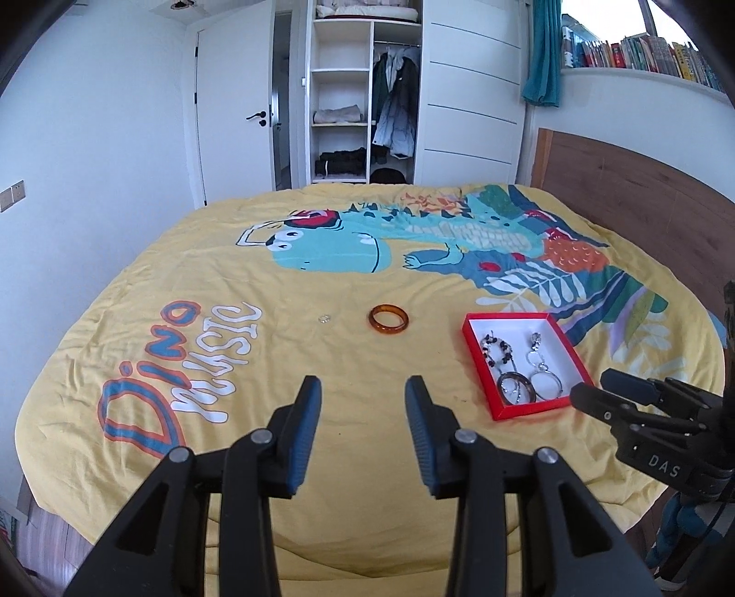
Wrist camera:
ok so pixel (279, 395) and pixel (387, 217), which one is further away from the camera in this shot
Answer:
pixel (387, 217)
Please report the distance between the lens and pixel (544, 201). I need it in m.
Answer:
0.988 m
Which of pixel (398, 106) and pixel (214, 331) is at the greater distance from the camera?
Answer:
pixel (398, 106)
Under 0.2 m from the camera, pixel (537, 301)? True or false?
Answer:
false
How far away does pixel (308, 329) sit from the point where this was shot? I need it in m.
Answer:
0.510 m
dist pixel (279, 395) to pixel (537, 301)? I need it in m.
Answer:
0.585 m
